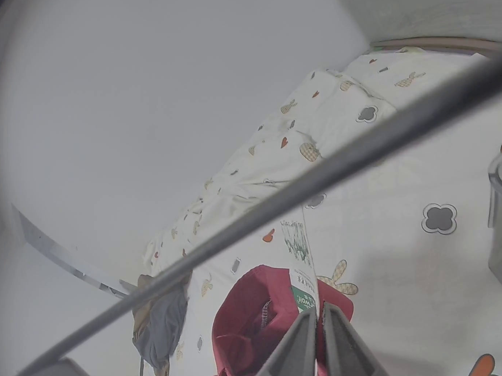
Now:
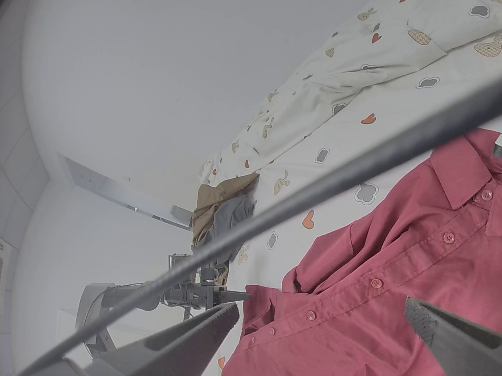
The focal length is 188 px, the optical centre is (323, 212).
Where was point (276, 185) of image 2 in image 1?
[203, 286]
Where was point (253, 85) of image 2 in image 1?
[190, 171]
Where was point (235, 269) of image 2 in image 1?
[174, 364]
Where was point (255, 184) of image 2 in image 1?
[188, 279]
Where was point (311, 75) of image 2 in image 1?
[237, 171]
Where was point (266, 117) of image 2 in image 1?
[200, 209]
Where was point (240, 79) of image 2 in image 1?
[179, 166]
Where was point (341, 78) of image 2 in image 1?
[248, 190]
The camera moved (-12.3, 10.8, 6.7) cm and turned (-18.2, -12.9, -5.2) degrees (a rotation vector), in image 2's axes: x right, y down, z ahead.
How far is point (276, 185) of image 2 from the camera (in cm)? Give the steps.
Same point in image 1: (203, 286)
Lens distortion: too large to triangulate
Estimated depth ≈ 58.0 cm
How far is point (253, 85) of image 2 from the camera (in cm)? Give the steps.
Same point in image 1: (190, 171)
Lens distortion: too large to triangulate
Estimated depth ≈ 88.6 cm
